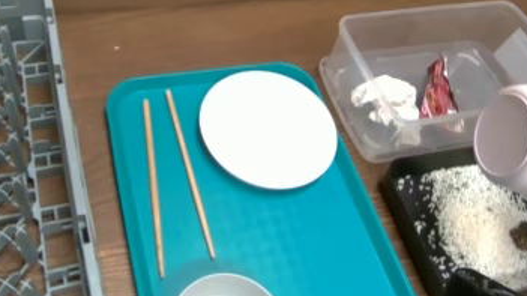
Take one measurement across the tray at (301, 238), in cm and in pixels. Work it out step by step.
Physical size ≈ 30.3 cm
Opposite edges: (129, 248), (371, 204)
Apparent size = √((371 - 129)² + (248 - 204)²) = 246 px
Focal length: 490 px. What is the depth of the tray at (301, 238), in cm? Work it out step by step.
Depth = focal length × physical size / apparent size = 490 × 30.3 / 246 = 60.4 cm
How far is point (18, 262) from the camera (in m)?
0.514
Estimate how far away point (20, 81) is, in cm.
65.2
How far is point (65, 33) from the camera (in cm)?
72.3
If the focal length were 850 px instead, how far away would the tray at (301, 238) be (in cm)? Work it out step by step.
Depth = focal length × physical size / apparent size = 850 × 30.3 / 246 = 104.7 cm
